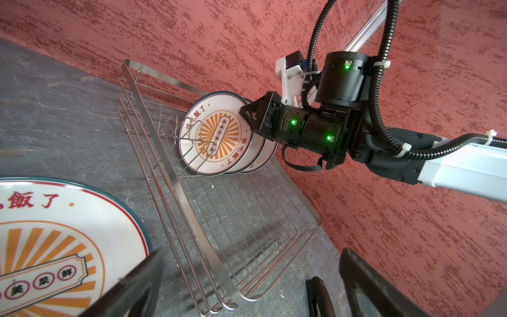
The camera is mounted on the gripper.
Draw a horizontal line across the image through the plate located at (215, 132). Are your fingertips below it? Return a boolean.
True
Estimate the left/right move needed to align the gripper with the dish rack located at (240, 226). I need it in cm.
Left 2.0 cm
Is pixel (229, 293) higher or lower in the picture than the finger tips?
Lower
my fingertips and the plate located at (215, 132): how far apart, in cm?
About 32.5 cm
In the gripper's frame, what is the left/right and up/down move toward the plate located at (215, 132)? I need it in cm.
Left 7.4 cm; down 4.3 cm
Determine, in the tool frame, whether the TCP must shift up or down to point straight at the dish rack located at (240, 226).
Down
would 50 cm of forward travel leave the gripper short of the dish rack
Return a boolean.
False
